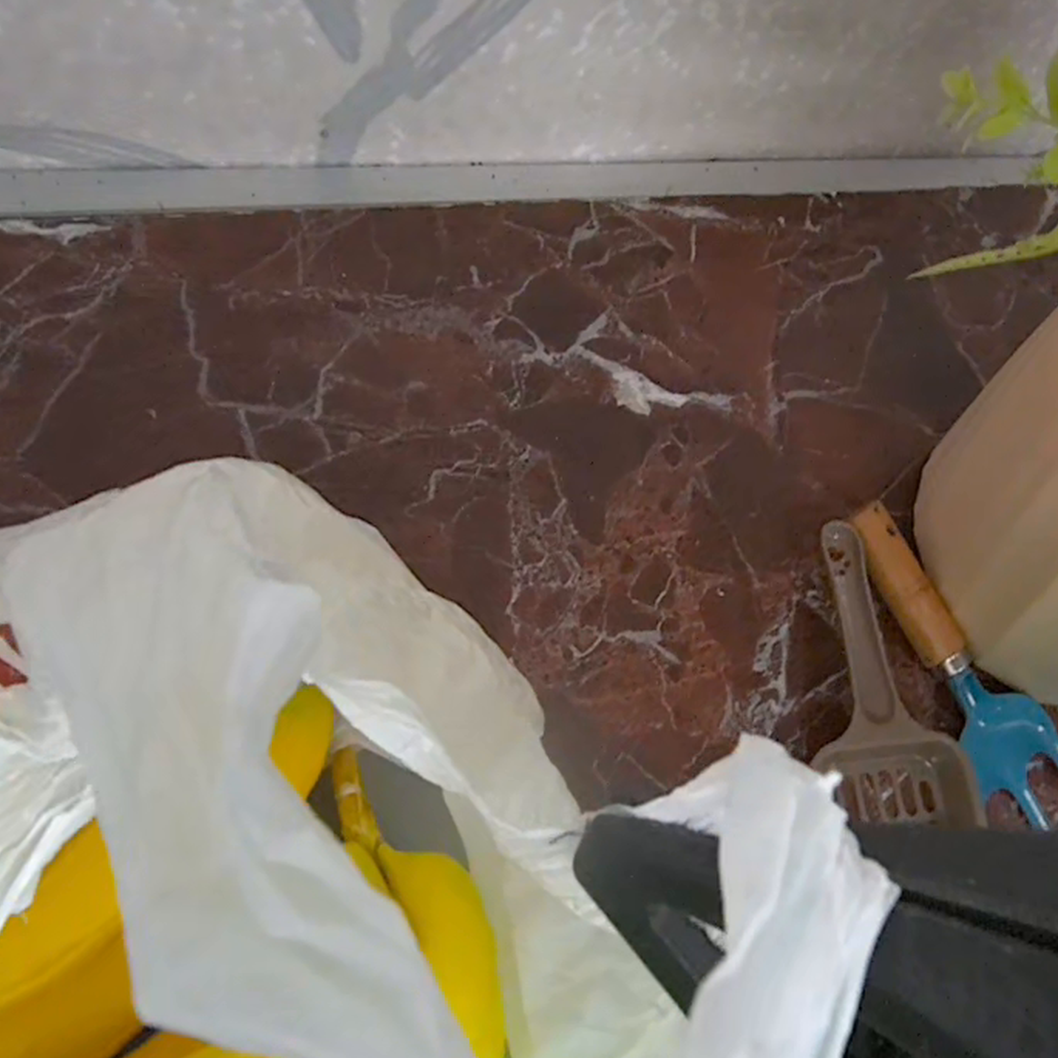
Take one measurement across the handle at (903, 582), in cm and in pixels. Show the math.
Real size ≈ 8.7 cm
Endpoints: (861, 511), (957, 672)
Apparent size = √((957 − 861)² + (672 − 511)²) = 187 px
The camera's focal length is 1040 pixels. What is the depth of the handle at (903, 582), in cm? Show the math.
Depth = focal length × real size / apparent size = 1040 × 8.7 / 187 = 48.4 cm
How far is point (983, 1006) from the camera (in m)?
0.136
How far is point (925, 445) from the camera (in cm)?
56.0
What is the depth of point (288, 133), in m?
0.486
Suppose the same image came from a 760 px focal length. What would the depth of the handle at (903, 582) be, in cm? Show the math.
Depth = focal length × real size / apparent size = 760 × 8.7 / 187 = 35.4 cm
